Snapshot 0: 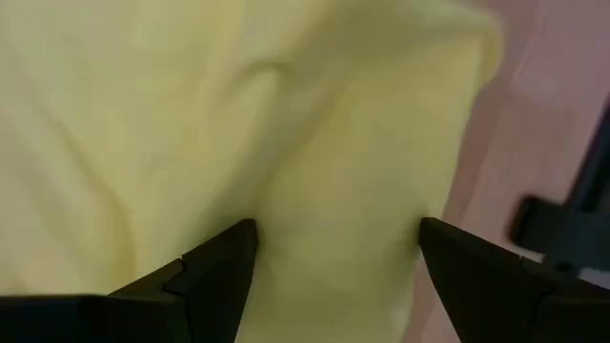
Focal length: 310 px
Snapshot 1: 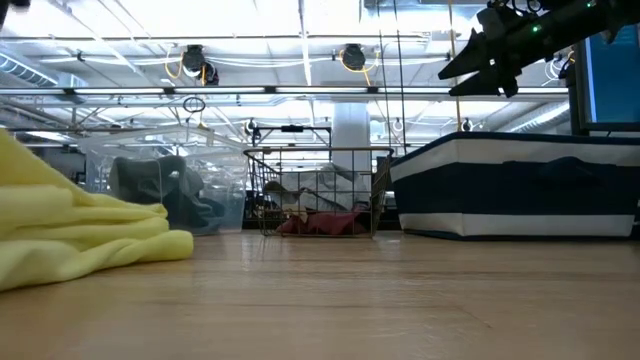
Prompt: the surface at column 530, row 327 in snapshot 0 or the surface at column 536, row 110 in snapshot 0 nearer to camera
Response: the surface at column 530, row 327 in snapshot 0

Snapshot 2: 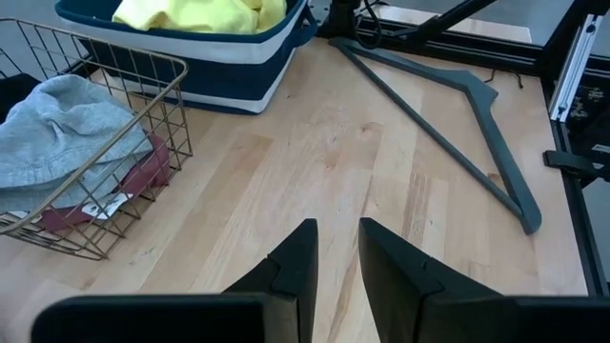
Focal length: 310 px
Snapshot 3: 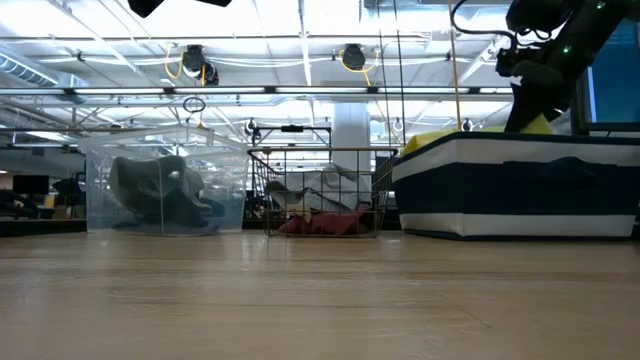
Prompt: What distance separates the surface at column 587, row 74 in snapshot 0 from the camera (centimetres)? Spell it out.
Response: fourteen centimetres

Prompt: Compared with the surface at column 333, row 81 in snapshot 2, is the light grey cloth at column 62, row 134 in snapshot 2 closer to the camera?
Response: yes

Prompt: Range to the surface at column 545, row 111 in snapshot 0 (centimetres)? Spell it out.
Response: fourteen centimetres

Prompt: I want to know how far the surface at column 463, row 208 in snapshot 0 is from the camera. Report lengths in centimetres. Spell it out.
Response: fifteen centimetres

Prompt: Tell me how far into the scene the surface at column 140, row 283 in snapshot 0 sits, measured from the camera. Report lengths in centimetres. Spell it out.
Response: six centimetres

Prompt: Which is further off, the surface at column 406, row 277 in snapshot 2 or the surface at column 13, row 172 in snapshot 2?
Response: the surface at column 13, row 172 in snapshot 2

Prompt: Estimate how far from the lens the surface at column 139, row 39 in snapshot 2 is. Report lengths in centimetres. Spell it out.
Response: thirty-six centimetres

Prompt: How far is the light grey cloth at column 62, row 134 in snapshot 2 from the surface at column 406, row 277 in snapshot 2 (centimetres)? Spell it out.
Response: thirty-five centimetres

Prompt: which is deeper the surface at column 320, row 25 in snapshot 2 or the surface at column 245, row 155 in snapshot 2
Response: the surface at column 320, row 25 in snapshot 2

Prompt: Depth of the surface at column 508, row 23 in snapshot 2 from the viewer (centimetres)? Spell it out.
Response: sixty-seven centimetres

